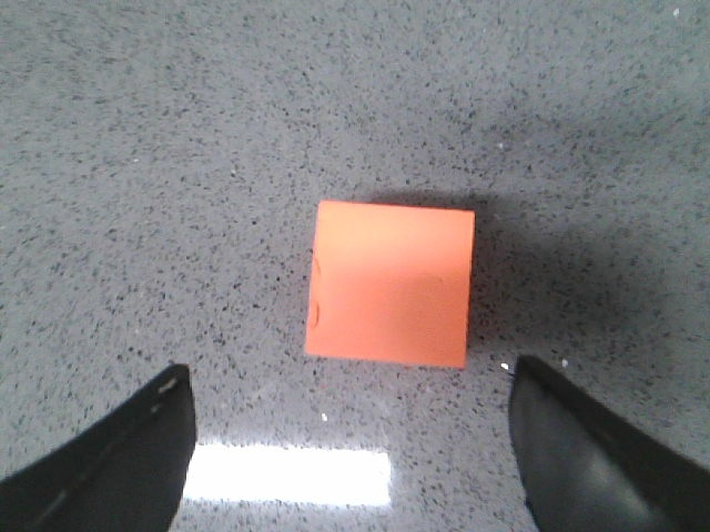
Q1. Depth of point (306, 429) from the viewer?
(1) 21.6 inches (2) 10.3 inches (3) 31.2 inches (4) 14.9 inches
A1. 2

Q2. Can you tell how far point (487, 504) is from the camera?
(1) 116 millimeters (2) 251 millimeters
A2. 2

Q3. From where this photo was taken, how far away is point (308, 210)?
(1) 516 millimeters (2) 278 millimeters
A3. 2

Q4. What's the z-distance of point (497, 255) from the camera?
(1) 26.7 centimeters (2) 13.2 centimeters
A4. 1

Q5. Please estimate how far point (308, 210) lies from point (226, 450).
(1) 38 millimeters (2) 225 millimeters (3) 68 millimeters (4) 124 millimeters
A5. 4

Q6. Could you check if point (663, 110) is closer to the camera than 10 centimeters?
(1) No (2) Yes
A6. 1

